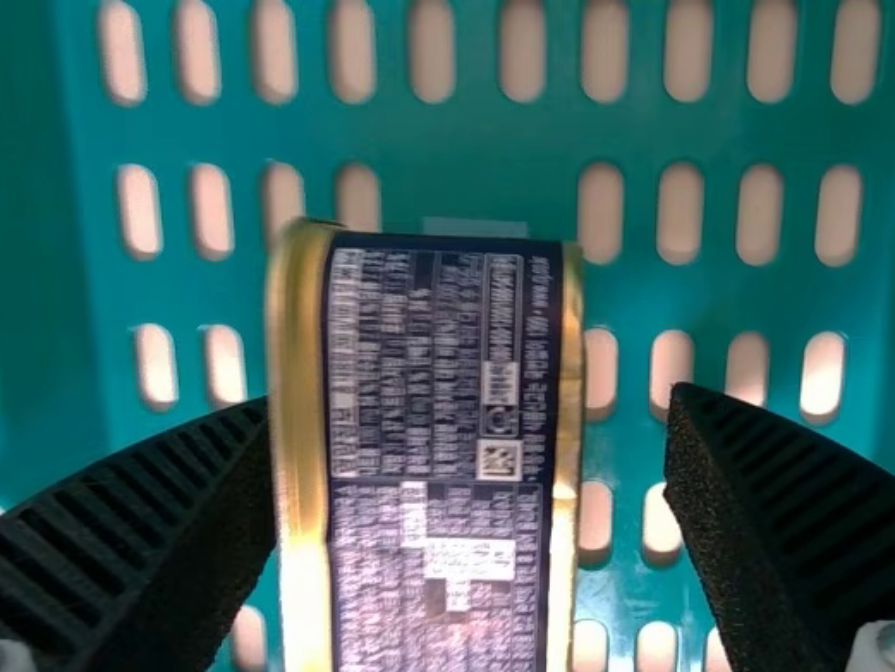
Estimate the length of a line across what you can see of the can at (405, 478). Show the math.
Real span ≈ 5.1 cm
Opposite edges: (275, 478), (578, 478)
Span in the image = 578 − 275 = 303 px
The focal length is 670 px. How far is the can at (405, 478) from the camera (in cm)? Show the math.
Distance = focal length × real span ÷ span in the image = 670 × 5.1 ÷ 303 = 11.3 cm
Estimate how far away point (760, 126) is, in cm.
15.2
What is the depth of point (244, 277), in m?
0.163
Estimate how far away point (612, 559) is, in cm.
17.5
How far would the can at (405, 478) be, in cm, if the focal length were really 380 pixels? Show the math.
Distance = focal length × real span ÷ span in the image = 380 × 5.1 ÷ 303 = 6.4 cm
